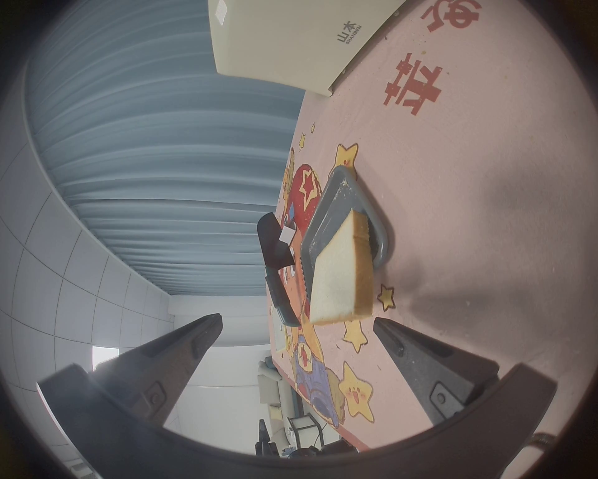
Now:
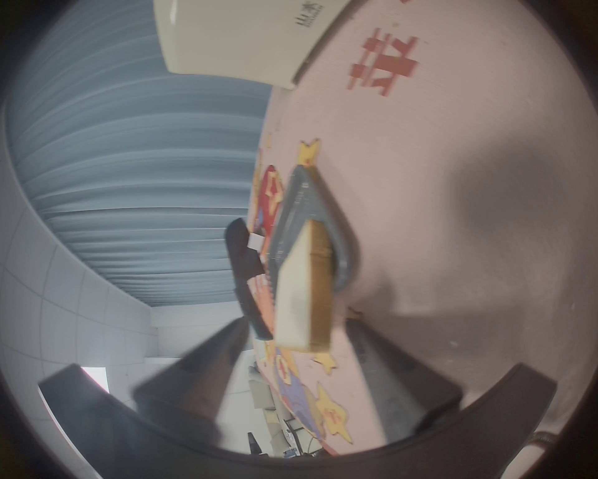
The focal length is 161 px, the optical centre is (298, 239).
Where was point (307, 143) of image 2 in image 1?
[346, 147]
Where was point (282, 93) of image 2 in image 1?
[316, 98]
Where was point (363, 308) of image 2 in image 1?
[395, 284]
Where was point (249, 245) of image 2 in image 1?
[280, 238]
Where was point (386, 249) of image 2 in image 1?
[415, 234]
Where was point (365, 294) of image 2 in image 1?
[397, 272]
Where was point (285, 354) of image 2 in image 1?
[310, 341]
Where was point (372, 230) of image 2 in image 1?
[404, 220]
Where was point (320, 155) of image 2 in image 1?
[358, 158]
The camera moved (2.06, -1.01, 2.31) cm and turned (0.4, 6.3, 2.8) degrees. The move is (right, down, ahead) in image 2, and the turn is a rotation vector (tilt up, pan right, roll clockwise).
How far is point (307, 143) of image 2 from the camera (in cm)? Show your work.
In image 1: (346, 147)
Lens distortion: too large to triangulate
Estimated depth: about 13.9 cm
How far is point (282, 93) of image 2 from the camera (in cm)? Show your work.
In image 1: (316, 98)
Lens distortion: too large to triangulate
Estimated depth: about 20.7 cm
